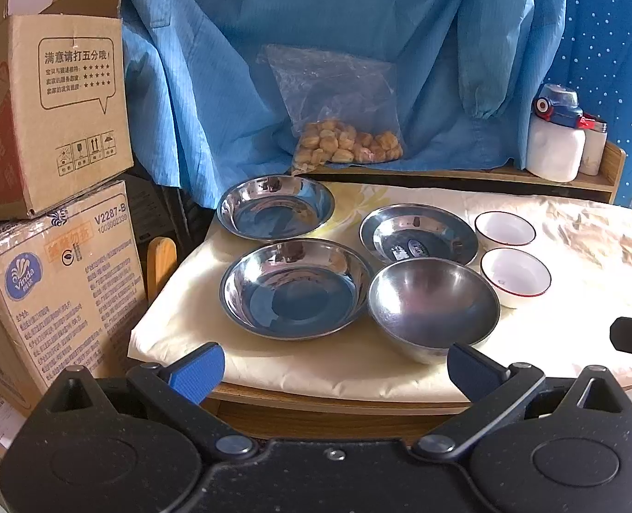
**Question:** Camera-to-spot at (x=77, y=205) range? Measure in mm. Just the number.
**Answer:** 300

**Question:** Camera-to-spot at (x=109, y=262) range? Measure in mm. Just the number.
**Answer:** 354

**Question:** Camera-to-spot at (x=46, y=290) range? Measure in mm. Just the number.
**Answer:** 264

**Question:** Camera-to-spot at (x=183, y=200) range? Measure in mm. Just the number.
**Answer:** 457

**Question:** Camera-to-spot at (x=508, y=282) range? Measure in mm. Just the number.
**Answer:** 372

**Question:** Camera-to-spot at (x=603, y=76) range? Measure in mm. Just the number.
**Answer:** 402

